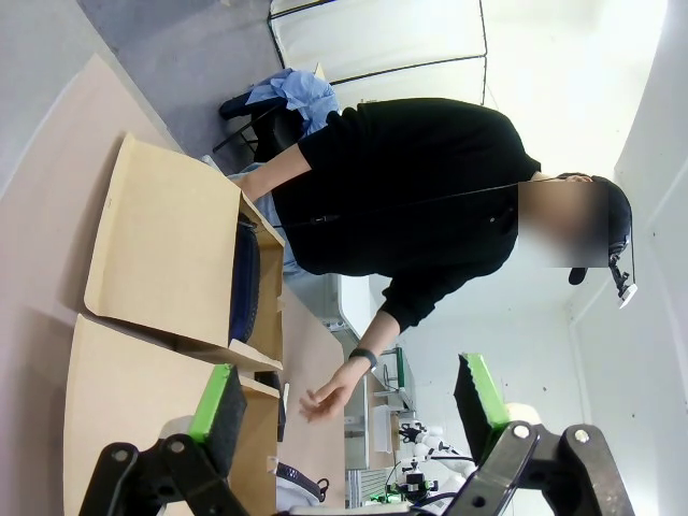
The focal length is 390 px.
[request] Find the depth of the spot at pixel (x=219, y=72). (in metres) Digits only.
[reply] 2.079
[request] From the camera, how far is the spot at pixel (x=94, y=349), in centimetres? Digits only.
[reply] 27.9
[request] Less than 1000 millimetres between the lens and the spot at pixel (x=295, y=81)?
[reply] No.
